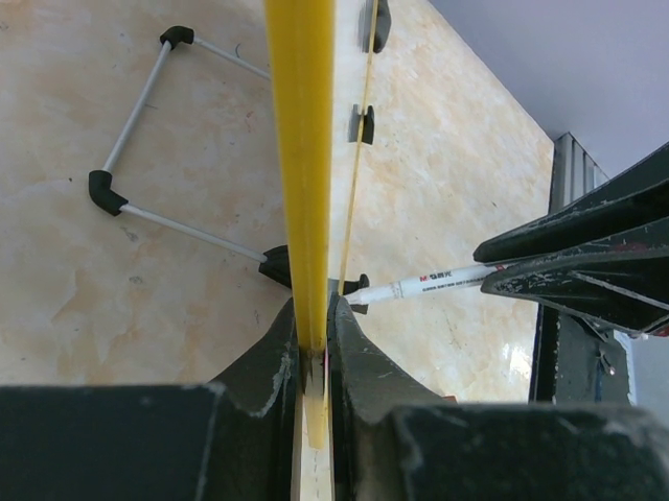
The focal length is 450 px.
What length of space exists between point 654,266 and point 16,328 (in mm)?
272

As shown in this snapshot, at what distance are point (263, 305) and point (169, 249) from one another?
0.061m

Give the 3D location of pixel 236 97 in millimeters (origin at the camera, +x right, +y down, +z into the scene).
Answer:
(-71, -110, 321)

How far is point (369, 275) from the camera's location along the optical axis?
327 millimetres

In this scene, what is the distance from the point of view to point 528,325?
0.432 m

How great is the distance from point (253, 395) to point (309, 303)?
24mm

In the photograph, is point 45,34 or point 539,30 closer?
point 45,34

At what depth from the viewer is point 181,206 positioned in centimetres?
25.5

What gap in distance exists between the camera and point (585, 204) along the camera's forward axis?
0.665ft

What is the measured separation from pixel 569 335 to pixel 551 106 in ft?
1.515

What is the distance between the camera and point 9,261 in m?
0.190

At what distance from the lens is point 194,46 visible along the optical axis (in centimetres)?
31.8

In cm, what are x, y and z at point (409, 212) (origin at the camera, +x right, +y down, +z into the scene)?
(6.4, -3.3, 39.2)

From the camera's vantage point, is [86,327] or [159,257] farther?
[159,257]

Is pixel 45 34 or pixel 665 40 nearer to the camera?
pixel 45 34

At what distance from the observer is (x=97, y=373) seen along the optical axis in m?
0.193

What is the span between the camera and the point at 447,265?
0.393m
